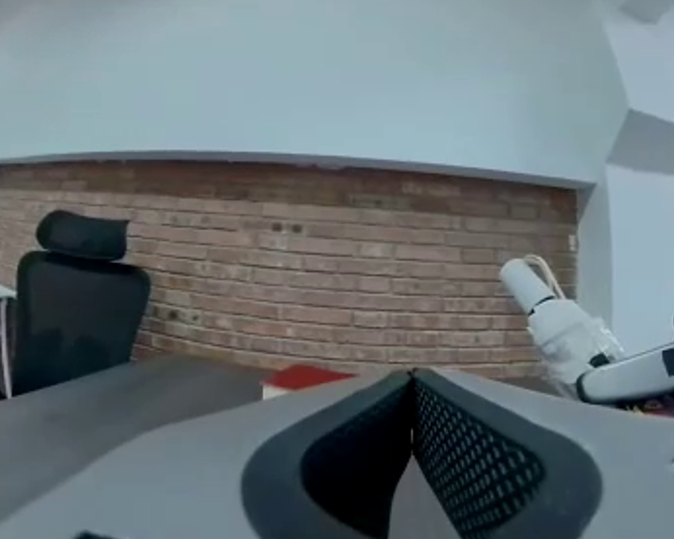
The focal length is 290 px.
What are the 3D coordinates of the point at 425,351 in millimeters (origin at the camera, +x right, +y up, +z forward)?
(300, -295, 1008)

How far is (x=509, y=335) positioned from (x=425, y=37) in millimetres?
1180

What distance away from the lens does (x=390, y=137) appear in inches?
35.05

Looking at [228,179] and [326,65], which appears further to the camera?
[228,179]

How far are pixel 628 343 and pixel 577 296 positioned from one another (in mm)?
269

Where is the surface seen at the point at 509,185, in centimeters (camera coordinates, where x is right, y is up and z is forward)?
(64.5, 30.9, 95.8)

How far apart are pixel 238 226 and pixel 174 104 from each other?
553 millimetres

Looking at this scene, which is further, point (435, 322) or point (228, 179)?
point (228, 179)

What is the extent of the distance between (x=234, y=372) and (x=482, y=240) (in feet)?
3.02

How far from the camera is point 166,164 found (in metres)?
1.18

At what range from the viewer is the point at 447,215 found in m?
1.00

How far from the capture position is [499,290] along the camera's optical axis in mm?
967

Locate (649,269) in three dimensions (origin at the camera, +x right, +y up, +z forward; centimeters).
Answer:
(107.3, -4.9, 68.2)

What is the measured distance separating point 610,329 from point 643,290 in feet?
0.65

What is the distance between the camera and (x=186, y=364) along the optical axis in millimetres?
900

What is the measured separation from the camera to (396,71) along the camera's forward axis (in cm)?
88.6

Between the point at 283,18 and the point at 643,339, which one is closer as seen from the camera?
the point at 643,339

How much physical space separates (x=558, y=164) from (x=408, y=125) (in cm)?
55.9

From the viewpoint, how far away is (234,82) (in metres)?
0.99

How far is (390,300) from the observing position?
1.03 metres

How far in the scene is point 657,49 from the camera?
506 mm
